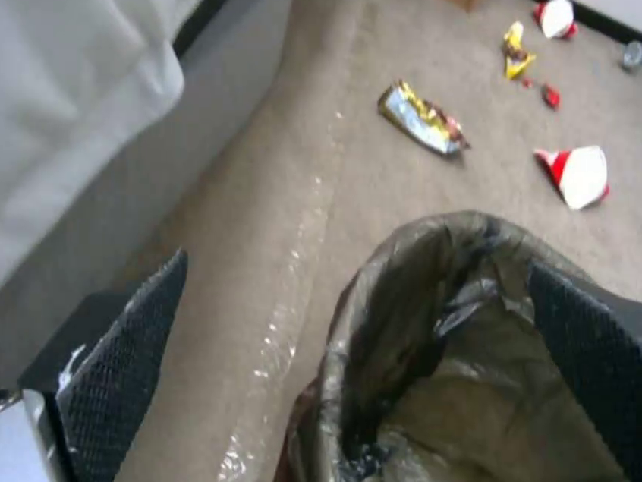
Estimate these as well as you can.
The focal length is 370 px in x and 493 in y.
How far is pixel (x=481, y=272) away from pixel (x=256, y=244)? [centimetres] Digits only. 33.2
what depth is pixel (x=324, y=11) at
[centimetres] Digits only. 92.7
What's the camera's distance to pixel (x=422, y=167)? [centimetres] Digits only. 71.7
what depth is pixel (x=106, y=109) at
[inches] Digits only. 8.0
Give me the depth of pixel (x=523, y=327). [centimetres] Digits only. 28.1
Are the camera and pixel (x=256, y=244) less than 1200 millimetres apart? Yep
